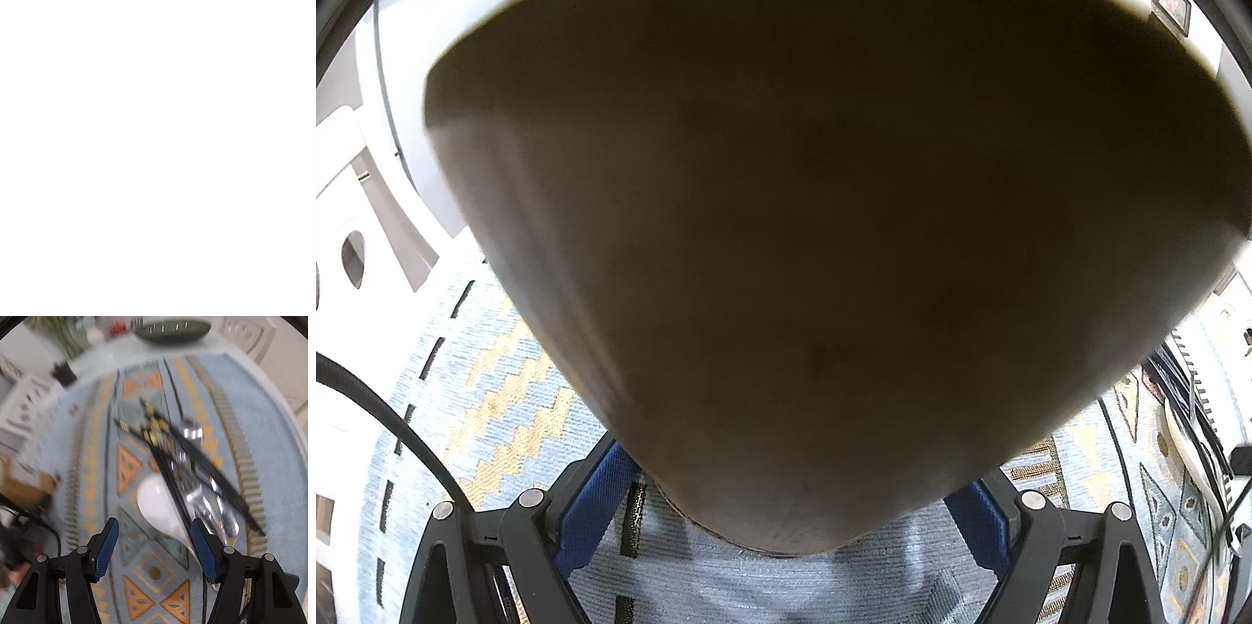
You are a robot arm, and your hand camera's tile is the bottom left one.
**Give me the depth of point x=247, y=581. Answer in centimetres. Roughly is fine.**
About 12 cm.

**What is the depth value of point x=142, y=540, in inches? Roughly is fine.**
The depth is 7 in.

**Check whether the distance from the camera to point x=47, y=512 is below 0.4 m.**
Yes.

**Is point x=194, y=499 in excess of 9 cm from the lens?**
Yes.

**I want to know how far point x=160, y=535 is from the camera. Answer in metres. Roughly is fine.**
About 0.18 m from the camera.

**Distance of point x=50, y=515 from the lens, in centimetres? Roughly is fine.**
Maybe 24 cm.

